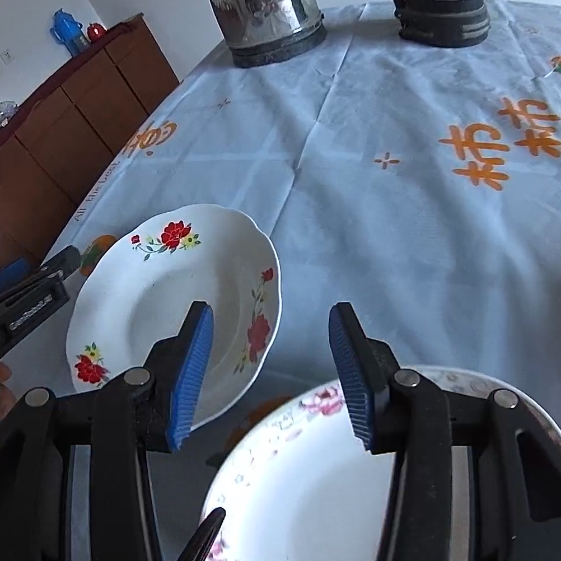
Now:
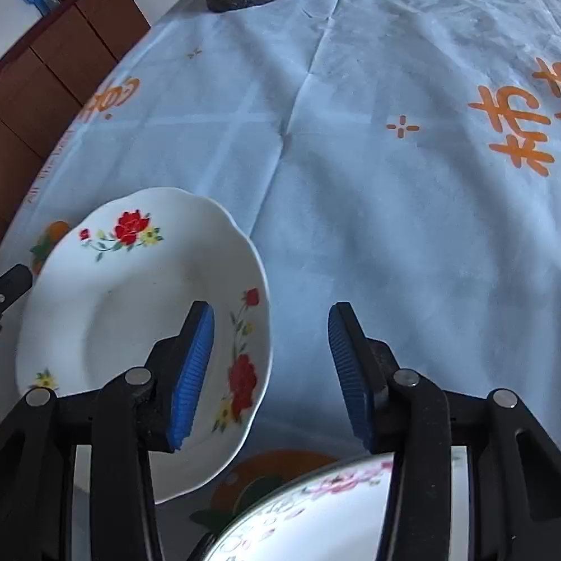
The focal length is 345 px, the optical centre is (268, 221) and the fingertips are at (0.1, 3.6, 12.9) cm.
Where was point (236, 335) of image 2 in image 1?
[255, 303]
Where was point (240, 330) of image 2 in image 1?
[258, 299]
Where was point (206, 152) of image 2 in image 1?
[234, 183]
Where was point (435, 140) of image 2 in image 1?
[410, 169]
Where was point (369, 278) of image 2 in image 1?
[355, 267]
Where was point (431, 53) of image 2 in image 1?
[414, 101]
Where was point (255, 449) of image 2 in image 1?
[264, 395]
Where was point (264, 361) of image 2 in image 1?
[274, 318]
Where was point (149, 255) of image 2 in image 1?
[189, 255]
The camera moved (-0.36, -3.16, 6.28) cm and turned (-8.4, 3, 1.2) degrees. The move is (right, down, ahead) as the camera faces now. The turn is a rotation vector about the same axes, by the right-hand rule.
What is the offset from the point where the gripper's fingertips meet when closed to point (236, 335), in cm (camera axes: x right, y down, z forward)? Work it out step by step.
Match in image 1: (255, 303)
Lens distortion: small
Corrected for the turn = (255, 303) rotated by (8.4, -3, -1.2) degrees = (239, 252)
Shift in y = 252 − 335 = -83 px
Pixels from centre = 252 − 221 = 31 px
Depth = (focal length × move down − pixels from centre × move ahead) / shift = (345 × (-3.16) − 31 × 6.28) / (-83) = (-1090.2 − 194.68) / (-83) = -1284.88 / (-83) = 15.5 cm
Right of the camera ≈ -1.5 cm
Down from the camera ≈ 5.3 cm
Offset = (right, down, depth) − fingertips = (-1.5, 5.3, 15.5) − (0.1, 3.6, 12.9) = (-1.6, 1.7, 2.6) cm
Would the fingertips close on that exact spot? no
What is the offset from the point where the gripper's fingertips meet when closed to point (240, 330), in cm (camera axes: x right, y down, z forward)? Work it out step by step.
Match in image 1: (258, 299)
Lens distortion: small
Corrected for the turn = (258, 299) rotated by (8.4, -3, -1.2) degrees = (241, 248)
Shift in y = 248 − 330 = -82 px
Pixels from centre = 248 − 221 = 27 px
Depth = (focal length × move down − pixels from centre × move ahead) / shift = (345 × (-3.16) − 27 × 6.28) / (-82) = (-1090.2 − 169.56) / (-82) = -1259.76 / (-82) = 15.4 cm
Right of the camera = (x − centre x) × depth / focal length = (240 − 268) × 15.4 / 345 = -1.2 cm
Down from the camera = (y − centre y) × depth / focal length = (330 − 221) × 15.4 / 345 = 4.9 cm
Offset = (right, down, depth) − fingertips = (-1.2, 4.9, 15.4) − (0.1, 3.6, 12.9) = (-1.3, 1.3, 2.5) cm
Would the fingertips close on that exact spot? no
